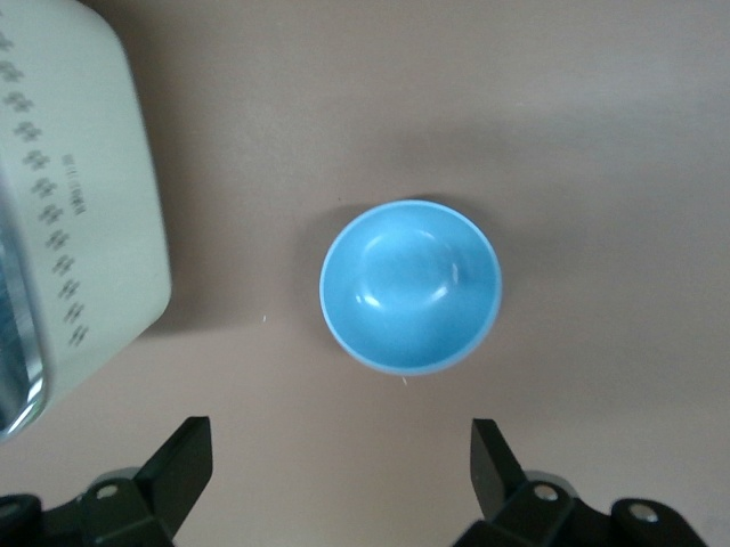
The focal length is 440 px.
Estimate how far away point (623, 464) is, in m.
0.442
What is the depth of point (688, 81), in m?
0.342
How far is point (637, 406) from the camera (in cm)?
42.3
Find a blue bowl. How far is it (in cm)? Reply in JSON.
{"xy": [412, 278], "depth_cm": 36.5}
